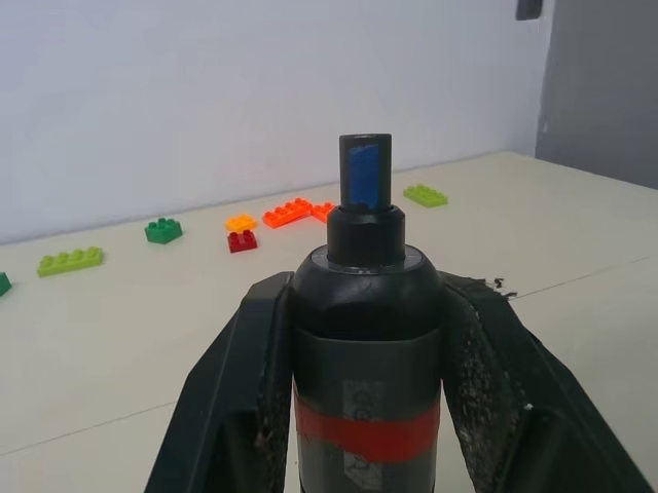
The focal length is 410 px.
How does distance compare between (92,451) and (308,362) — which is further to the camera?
(92,451)

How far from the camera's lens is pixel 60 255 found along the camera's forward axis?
463 millimetres

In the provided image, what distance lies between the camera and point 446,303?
3.28 inches

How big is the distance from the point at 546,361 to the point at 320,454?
52mm

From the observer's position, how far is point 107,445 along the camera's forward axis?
0.23 m

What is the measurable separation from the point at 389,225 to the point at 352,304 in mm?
17

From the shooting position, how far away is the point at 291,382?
0.09 metres

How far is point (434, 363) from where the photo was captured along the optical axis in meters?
0.08

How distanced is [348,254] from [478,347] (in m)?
0.03

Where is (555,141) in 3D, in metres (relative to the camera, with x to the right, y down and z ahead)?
(0.424, -0.201, 0.743)

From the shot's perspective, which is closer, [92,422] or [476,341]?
[476,341]

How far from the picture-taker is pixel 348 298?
0.255ft

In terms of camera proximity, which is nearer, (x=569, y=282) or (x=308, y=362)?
(x=308, y=362)

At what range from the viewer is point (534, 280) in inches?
13.98

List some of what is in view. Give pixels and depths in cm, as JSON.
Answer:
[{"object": "upright electric screwdriver", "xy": [367, 340], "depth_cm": 7.8}]

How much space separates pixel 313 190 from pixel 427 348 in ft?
1.88

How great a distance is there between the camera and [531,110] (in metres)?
0.75

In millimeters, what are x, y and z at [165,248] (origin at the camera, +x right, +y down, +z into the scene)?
(-194, -1, 488)
